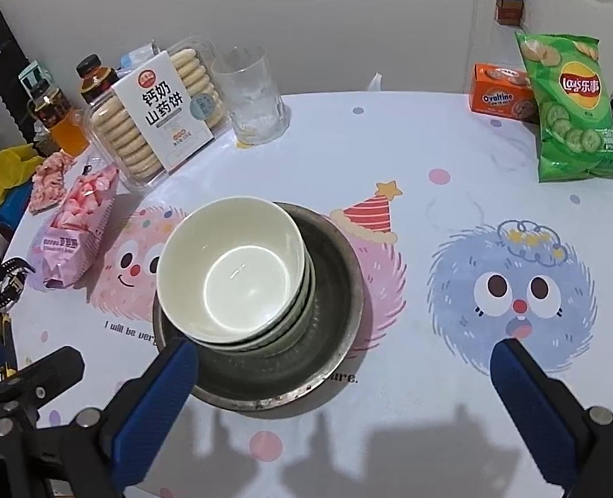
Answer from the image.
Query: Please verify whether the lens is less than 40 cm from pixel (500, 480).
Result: yes
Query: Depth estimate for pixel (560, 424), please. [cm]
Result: roughly 5.9 cm
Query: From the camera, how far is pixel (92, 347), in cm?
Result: roughly 33.8 cm
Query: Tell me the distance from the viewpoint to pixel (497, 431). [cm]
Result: roughly 22.7 cm
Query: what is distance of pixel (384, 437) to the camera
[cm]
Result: roughly 24.7 cm
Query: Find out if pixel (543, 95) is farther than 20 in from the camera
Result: no
